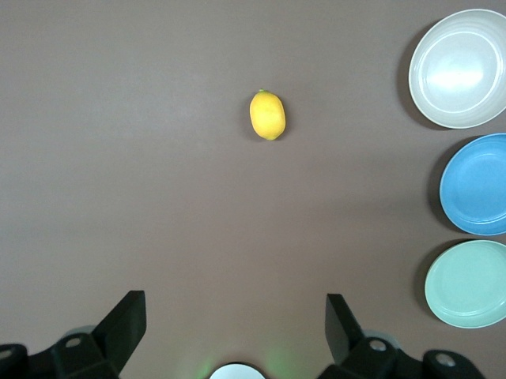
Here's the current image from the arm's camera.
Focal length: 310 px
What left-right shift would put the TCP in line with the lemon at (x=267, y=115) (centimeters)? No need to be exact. Best guess: 3 centimeters right.
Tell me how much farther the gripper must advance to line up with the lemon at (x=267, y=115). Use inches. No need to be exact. 15 inches ahead.
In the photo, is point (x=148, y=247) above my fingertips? Yes.
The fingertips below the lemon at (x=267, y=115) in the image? Yes.
